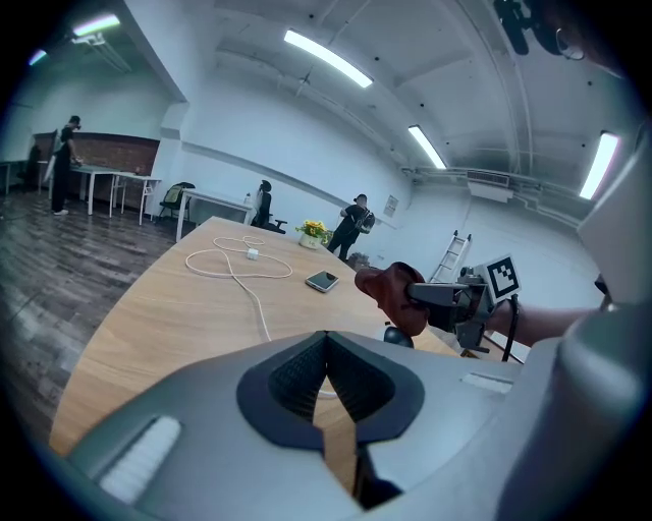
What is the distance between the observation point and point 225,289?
0.999 feet

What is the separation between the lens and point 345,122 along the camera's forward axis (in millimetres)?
2669

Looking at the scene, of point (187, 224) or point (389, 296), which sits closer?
point (389, 296)

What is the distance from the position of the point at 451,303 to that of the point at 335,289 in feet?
1.228

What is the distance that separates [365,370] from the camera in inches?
2.81

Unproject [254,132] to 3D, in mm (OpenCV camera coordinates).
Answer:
(-1253, -2211, 2152)

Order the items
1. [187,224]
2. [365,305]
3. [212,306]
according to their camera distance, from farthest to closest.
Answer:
[187,224], [365,305], [212,306]

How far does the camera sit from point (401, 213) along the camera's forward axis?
429.6 centimetres

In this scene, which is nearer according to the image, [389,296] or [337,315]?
[389,296]

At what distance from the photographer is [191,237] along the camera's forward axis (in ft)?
1.485

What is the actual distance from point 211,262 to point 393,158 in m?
4.513

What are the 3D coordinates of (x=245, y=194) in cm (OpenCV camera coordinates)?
(-151.7, -118.4, 262.5)

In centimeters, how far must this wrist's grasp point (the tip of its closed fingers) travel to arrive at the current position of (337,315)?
28.8

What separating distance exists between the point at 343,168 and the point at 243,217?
2330 millimetres

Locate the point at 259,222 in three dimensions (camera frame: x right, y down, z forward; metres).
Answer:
(-1.080, -0.573, 2.396)

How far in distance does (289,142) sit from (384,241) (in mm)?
3561

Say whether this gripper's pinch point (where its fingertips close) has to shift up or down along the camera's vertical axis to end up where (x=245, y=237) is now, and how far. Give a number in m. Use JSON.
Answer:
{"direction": "up", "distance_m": 0.146}

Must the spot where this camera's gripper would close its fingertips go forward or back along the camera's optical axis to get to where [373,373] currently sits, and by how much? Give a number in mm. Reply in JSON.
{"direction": "back", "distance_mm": 42}

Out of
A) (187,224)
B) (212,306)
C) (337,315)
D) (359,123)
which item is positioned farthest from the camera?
(359,123)

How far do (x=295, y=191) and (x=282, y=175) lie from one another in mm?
421

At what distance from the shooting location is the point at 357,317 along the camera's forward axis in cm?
40.1

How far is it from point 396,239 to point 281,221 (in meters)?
3.386

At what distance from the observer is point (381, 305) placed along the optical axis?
0.267 metres

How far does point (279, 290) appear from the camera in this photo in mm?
392

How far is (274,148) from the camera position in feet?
7.940

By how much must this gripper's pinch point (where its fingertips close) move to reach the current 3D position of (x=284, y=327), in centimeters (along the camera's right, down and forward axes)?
(-8.5, 8.3, 16.7)

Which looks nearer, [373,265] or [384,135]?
[384,135]
